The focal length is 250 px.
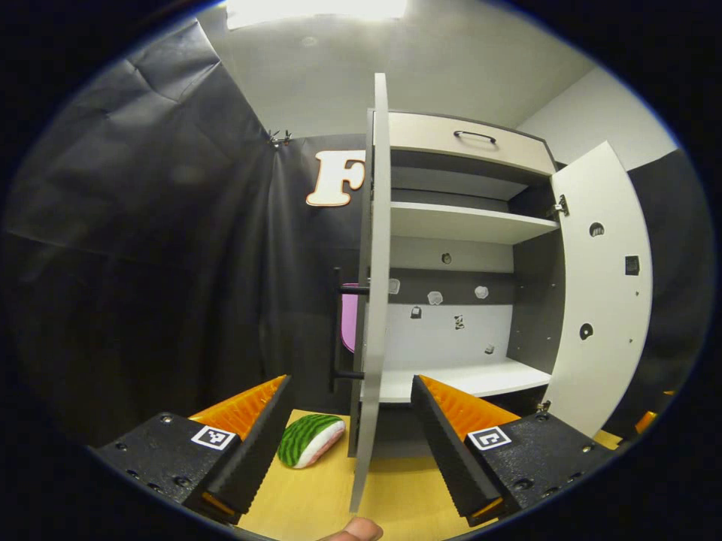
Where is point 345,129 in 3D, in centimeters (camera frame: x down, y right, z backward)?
(-71.3, -6.3, -89.9)

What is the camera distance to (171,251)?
0.494 meters

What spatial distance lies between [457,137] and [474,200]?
263 mm

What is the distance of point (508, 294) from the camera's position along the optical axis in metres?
0.628

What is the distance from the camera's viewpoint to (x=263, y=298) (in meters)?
0.807

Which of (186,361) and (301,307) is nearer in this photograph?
(186,361)

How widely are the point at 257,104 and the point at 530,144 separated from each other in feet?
4.224

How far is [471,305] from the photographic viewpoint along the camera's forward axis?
63.1 centimetres

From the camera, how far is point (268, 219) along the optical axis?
81.6cm

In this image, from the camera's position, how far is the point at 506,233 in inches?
19.44

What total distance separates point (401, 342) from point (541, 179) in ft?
1.944

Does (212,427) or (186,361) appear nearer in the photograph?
(212,427)

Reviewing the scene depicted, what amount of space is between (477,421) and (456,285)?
23.26 inches

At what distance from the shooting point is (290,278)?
810mm

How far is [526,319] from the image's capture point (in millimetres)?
507

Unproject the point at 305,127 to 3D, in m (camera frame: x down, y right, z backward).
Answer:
(-0.754, -0.248, -0.908)

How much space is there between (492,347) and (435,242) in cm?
40.2

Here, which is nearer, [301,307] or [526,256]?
[526,256]

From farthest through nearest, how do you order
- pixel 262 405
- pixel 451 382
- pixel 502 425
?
pixel 451 382 → pixel 262 405 → pixel 502 425

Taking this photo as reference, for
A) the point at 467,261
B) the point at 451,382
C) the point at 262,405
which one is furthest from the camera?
the point at 467,261

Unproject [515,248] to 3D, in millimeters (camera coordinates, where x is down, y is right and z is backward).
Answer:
(-74, 441, -583)

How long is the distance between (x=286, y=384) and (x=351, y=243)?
0.706 meters

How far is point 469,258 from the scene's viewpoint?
0.639 meters
